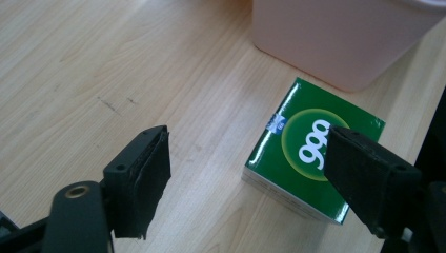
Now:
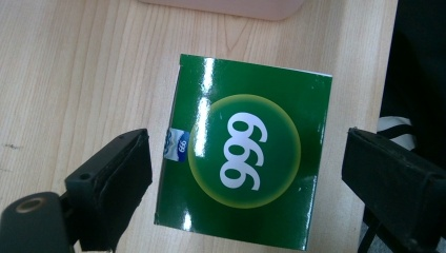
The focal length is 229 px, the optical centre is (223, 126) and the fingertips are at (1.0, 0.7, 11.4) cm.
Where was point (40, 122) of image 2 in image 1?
[157, 93]
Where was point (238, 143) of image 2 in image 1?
[317, 137]
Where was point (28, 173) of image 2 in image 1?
[133, 122]
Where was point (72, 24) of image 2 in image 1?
[207, 45]
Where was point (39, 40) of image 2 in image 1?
[182, 46]
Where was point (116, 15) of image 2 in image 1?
[237, 50]
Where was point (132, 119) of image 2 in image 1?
[221, 115]
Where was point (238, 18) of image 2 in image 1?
[318, 80]
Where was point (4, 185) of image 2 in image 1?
[113, 123]
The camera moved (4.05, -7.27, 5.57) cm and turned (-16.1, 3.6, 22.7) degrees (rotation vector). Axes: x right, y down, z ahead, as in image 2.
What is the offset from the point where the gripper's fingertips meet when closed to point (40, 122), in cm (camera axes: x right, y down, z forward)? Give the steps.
Match in image 1: (157, 93)
Lens distortion: small
Corrected for the turn = (157, 93) rotated by (16.1, -3.6, -22.7) degrees = (115, 58)
Shift in x = 115 - 40 = 75 px
Pixels from centre = 115 - 223 = -108 px
Depth = (focal length × move right - pixels from centre × move ahead) / shift = (229 × 4.05 - (-108) × 5.57) / 75 = (927.45 - (-601.56)) / 75 = 1529.01 / 75 = 20.4 cm
Right of the camera ≈ -16.5 cm
Down from the camera ≈ -0.4 cm
From the fingertips = (right, down, depth) - fingertips = (-16.5, -0.4, 20.4) - (1.0, 0.7, 11.4) = (-17.5, -1.1, 9.0) cm
Between the fingers? no
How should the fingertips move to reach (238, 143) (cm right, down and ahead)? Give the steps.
Match in image 1: (317, 137)
Lens distortion: small
Corrected for the turn = (317, 137) rotated by (16.1, -3.6, -22.7) degrees = (289, 38)
Shift in y = 38 - 143 = -105 px
Pixels from centre = 38 - 126 = -88 px
Depth = (focal length × move down - pixels from centre × move ahead) / shift = (229 × (-7.27) - (-88) × 5.57) / (-105) = (-1664.83 - (-490.16)) / (-105) = -1174.67 / (-105) = 11.2 cm
Right of the camera = (x - centre x) × depth / focal length = (238 - 223) × 11.2 / 229 = 0.7 cm
Down from the camera = (y - centre y) × depth / focal length = (143 - 126) × 11.2 / 229 = 0.8 cm
From the fingertips = (right, down, depth) - fingertips = (0.7, 0.8, 11.2) - (1.0, 0.7, 11.4) = (-0.3, 0.1, -0.2) cm
Between the fingers? yes
